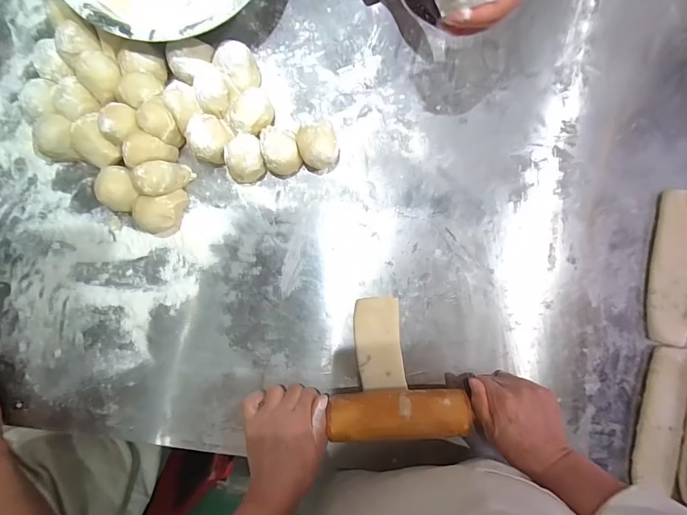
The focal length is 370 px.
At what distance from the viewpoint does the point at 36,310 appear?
0.508 m

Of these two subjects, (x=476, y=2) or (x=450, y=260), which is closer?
(x=476, y=2)

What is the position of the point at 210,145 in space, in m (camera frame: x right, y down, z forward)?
(-0.162, -0.137, 0.457)

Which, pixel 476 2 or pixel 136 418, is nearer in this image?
pixel 476 2

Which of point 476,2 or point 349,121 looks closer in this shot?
point 476,2

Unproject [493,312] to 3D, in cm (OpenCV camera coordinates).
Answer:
(19.6, 7.1, 49.0)

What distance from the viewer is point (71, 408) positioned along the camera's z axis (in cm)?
49.7

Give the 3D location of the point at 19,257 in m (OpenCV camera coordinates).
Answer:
(-0.443, 0.000, 0.511)

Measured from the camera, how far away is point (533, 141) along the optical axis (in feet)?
1.623

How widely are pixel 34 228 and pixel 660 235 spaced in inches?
32.76

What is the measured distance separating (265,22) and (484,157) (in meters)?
0.345

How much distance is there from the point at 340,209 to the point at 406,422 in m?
0.270

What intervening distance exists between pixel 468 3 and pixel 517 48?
0.741ft

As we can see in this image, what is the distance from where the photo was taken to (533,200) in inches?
19.26

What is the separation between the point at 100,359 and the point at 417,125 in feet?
1.724

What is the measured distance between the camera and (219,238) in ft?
1.635

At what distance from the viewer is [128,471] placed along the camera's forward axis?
64.9 centimetres

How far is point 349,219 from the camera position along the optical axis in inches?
19.47

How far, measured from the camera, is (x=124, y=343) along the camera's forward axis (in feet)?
1.637

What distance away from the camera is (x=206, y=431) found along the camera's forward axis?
48.9 cm

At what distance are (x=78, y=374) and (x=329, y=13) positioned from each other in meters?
0.591
